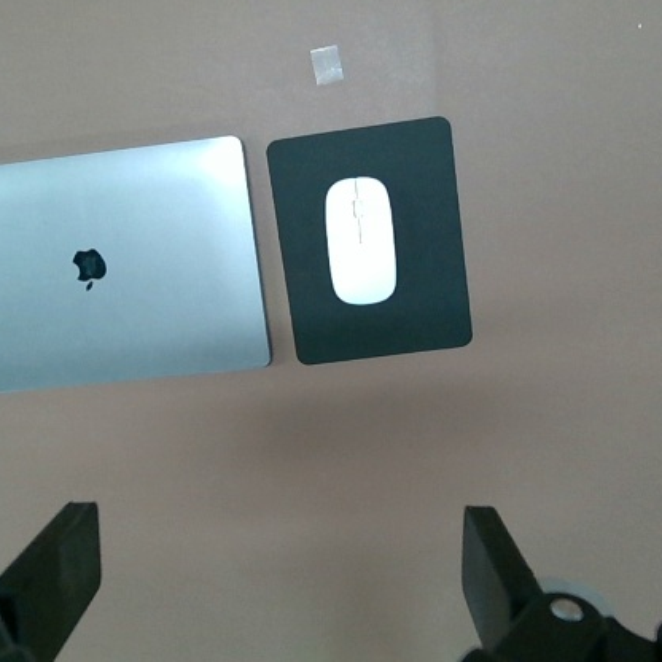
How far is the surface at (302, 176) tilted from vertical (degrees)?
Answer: Approx. 89 degrees
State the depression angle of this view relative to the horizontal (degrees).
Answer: Approx. 76 degrees
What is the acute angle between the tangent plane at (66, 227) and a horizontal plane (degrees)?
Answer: Approx. 1 degree
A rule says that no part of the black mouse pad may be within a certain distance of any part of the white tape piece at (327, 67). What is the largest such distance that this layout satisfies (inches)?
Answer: Approx. 1.6in
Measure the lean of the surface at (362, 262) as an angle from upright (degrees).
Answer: Approx. 90 degrees
